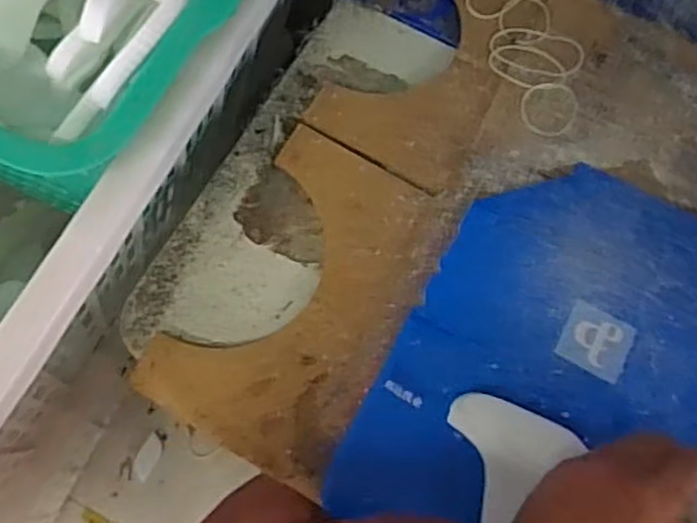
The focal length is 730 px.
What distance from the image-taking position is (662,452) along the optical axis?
429 millimetres

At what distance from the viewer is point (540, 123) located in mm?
601

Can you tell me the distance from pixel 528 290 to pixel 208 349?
0.778 ft

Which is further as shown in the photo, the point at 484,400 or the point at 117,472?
the point at 117,472

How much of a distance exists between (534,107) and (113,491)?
0.827 m

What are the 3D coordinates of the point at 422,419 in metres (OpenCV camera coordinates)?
(0.049, 0.106, 0.514)

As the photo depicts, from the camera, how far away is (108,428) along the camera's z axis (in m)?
1.075

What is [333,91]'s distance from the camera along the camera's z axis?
1.942 feet

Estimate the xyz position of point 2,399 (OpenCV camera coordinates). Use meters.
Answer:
(-0.174, 0.069, 0.361)

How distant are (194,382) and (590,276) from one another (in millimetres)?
300

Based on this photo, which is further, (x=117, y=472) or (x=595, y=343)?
(x=117, y=472)

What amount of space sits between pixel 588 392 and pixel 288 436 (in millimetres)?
211

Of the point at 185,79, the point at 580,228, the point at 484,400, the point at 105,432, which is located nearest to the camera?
the point at 185,79

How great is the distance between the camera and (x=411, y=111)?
23.50 inches

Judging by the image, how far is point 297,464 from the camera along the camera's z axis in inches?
19.63

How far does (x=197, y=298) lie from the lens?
0.536m

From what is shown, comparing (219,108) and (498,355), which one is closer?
(498,355)

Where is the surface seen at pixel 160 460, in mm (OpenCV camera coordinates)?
(-281, 293, 1101)

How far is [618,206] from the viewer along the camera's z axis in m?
0.588

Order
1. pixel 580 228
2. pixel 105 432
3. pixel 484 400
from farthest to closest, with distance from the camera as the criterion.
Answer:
pixel 105 432, pixel 580 228, pixel 484 400

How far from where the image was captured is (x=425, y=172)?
0.577 meters

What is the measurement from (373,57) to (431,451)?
0.324 m

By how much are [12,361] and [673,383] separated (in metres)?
0.431
